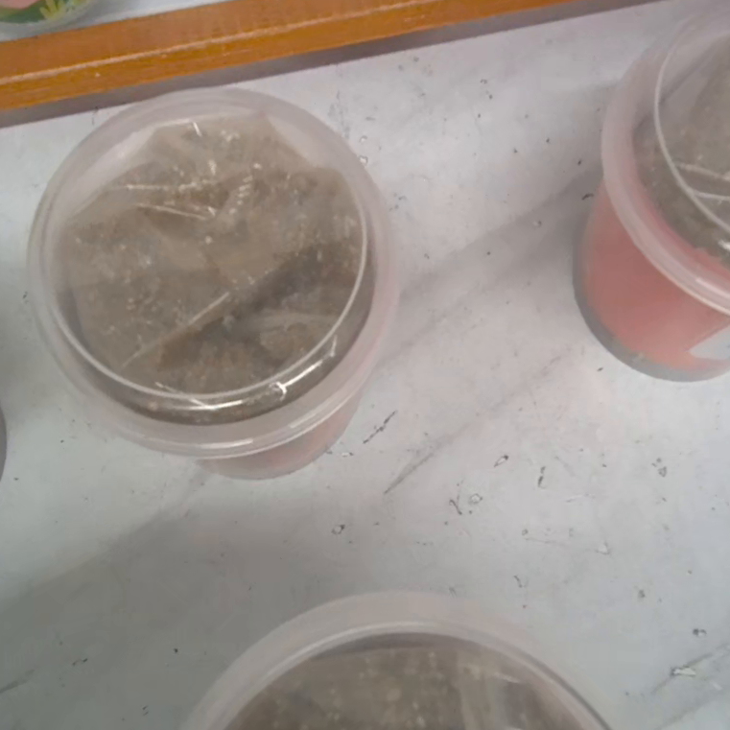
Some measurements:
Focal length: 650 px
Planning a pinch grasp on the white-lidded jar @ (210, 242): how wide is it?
76 mm.
